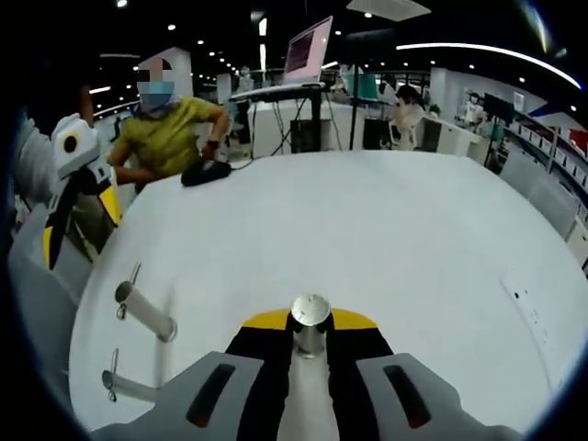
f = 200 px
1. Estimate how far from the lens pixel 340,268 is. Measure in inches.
about 7.4 in
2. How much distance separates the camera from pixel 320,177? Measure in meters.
about 0.346 m
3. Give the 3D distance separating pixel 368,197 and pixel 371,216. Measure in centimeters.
about 5.2 cm
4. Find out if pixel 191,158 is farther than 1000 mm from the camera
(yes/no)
no
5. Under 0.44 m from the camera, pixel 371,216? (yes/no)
yes
